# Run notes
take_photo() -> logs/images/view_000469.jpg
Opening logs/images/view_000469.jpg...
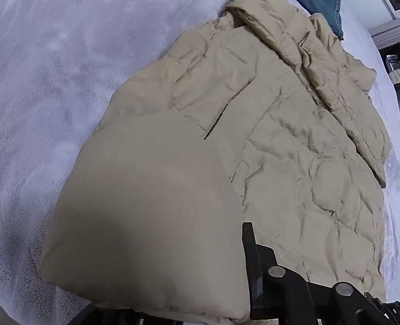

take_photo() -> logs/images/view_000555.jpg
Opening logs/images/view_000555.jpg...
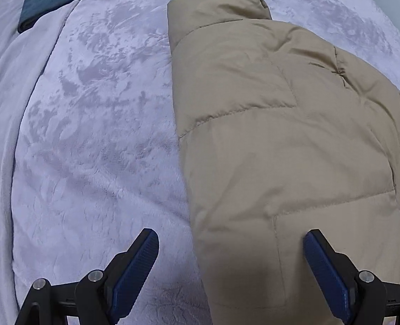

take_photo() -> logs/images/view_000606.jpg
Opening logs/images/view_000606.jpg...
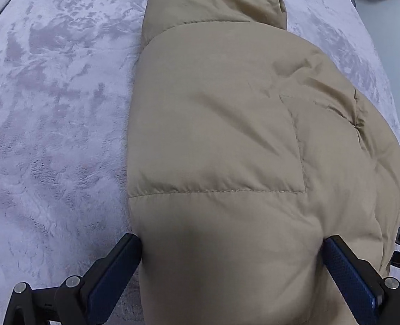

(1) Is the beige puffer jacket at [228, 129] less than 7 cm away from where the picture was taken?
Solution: no
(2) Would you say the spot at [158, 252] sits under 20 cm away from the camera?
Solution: yes
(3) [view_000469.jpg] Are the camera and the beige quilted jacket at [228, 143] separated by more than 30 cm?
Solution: no
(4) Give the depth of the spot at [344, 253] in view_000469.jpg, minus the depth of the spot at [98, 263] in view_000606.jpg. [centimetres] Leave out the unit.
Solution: 16.1
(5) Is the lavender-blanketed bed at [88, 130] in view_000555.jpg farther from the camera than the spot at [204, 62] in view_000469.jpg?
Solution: yes
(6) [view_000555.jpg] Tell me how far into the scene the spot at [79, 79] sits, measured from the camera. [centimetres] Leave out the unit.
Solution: 28.6
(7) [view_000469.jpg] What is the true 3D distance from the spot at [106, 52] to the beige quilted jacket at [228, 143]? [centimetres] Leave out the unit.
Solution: 14.2
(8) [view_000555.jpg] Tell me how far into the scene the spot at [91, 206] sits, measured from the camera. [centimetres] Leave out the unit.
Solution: 23.0
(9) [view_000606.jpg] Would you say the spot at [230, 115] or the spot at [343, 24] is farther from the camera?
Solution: spot at [343, 24]
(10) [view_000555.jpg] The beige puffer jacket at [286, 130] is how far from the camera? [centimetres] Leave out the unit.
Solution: 13.8
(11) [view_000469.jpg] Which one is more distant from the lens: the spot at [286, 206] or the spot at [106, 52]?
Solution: spot at [286, 206]
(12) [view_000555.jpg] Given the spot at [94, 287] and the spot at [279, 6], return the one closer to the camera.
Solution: spot at [94, 287]
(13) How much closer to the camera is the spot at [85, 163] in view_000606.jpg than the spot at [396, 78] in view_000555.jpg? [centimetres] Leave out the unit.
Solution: 13.8
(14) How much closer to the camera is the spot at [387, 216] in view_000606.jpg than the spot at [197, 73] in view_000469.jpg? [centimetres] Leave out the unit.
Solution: 6.7
